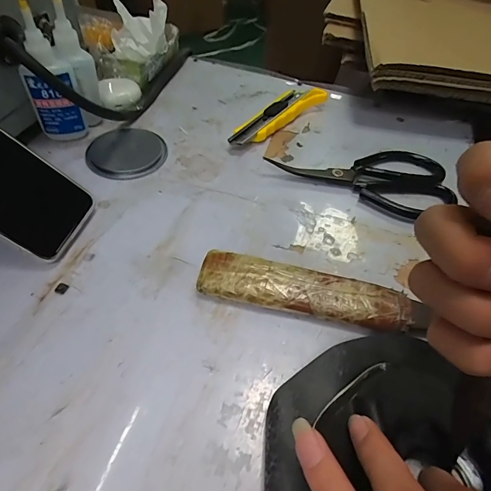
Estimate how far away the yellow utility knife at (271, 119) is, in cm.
42.8
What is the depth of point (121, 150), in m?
0.37
